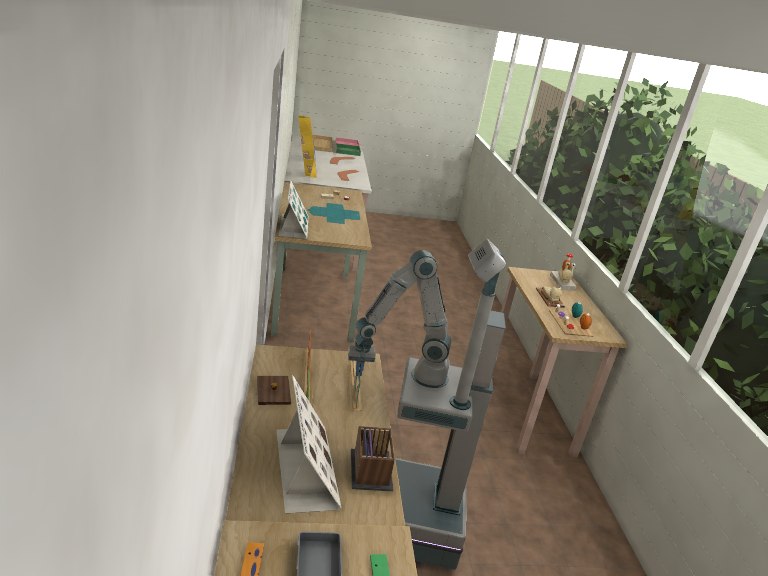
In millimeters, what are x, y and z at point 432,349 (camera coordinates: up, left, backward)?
(-256, -202, -2542)

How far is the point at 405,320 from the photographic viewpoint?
498.2cm

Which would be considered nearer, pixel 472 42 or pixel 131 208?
pixel 131 208

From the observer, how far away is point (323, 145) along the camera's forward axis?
20.997ft

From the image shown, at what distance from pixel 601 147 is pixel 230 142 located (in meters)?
3.152

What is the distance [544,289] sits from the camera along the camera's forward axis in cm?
377.5

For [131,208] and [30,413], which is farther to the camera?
[131,208]

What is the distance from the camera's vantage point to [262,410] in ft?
8.188

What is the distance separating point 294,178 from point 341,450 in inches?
132.81

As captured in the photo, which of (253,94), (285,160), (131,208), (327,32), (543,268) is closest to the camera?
(131,208)

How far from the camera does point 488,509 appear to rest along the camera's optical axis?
10.753 ft

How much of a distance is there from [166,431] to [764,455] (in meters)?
2.383

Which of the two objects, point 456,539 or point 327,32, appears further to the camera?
point 327,32

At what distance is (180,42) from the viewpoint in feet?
2.401

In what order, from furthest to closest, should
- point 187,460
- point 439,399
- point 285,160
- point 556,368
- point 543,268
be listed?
1. point 285,160
2. point 543,268
3. point 556,368
4. point 439,399
5. point 187,460

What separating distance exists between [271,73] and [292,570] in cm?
181.3

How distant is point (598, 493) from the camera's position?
3.514 m

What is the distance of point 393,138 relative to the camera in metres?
6.785

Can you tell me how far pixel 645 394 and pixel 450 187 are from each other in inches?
170.22

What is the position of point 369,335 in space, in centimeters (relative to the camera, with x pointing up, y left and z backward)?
(-19.3, 5.9, -247.7)

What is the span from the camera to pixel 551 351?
3.382 metres

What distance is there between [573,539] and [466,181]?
462.6cm

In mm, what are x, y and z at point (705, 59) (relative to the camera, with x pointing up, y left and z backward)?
(245, -345, -653)
